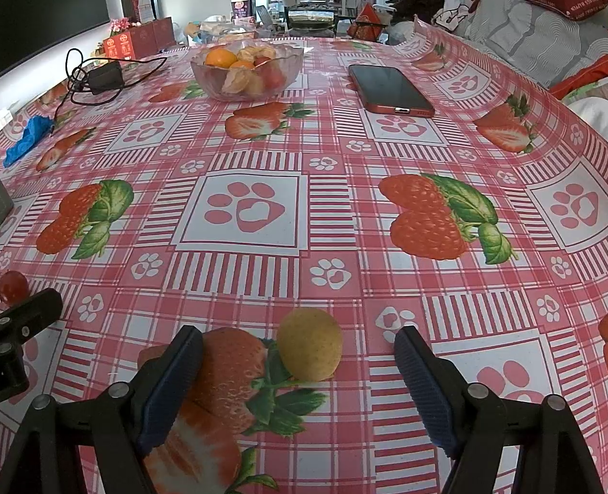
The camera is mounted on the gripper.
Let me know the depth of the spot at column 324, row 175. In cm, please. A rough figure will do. approximately 20cm
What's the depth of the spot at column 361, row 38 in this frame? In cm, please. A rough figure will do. approximately 194cm
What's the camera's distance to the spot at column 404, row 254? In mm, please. approximately 152mm
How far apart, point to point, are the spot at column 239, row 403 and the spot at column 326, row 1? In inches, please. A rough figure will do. approximately 254in
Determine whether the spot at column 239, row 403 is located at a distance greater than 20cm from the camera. no
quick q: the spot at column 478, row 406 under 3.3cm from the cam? no
